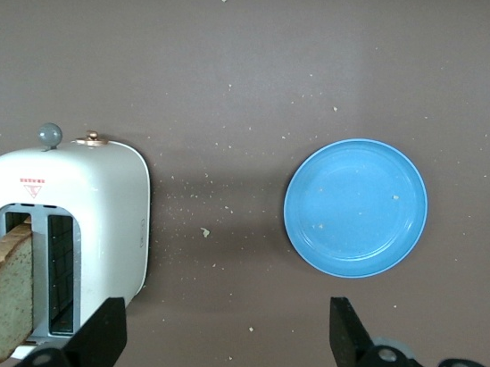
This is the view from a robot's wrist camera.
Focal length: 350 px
On which side should I place a label so it stays clear of the plate seen at (356,204), left or right?
a) right
b) left
b
If this photo were cut into a left photo and a right photo, which one, left or right, would the toaster mostly be missing from?
a) left
b) right
b
